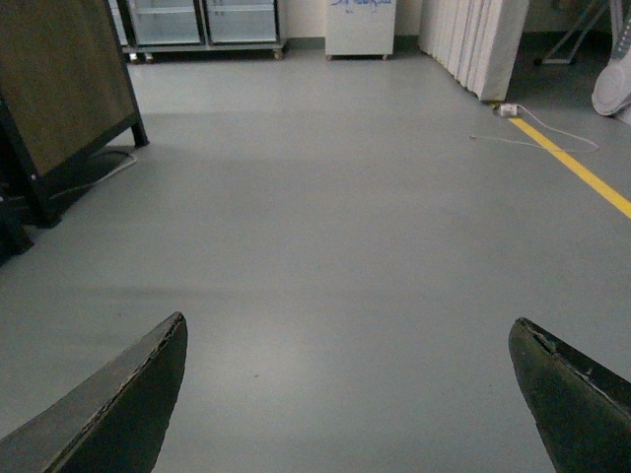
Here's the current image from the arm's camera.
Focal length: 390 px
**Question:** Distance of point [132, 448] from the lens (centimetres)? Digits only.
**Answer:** 7.5

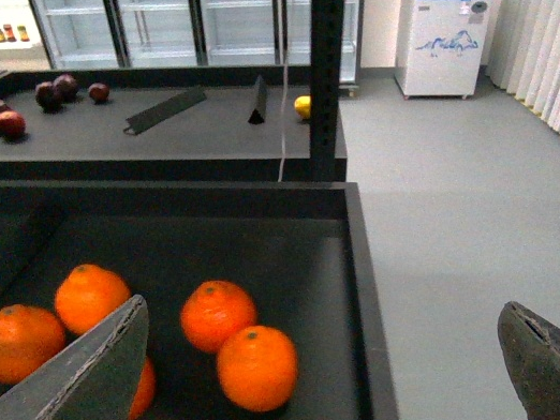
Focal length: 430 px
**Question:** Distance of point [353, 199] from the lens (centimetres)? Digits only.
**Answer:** 78.0

